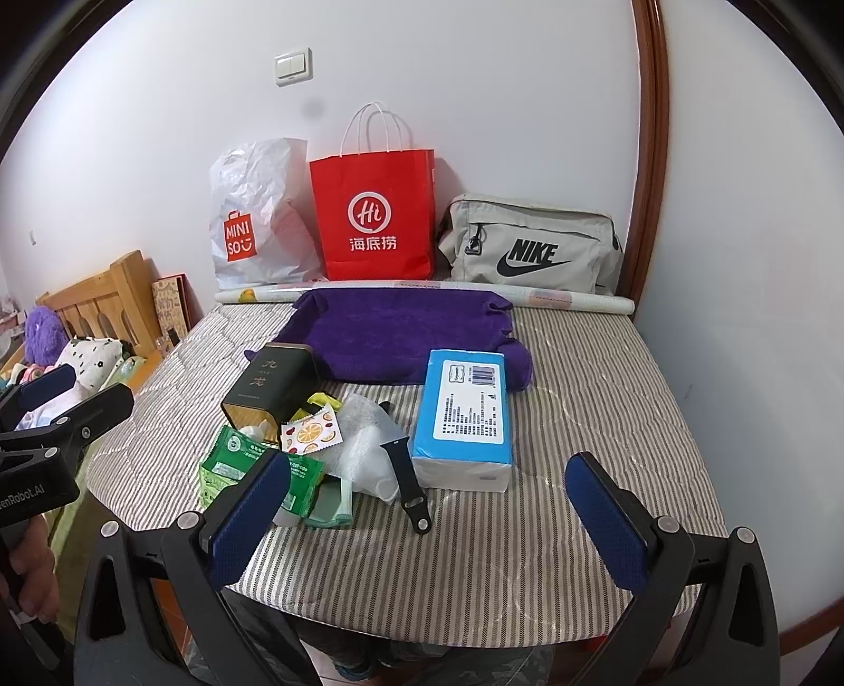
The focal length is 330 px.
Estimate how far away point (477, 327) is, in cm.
51.6
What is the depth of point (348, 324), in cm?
53.7
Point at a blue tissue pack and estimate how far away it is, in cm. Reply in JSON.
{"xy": [461, 439], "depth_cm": 28.4}
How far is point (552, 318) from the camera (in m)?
0.56
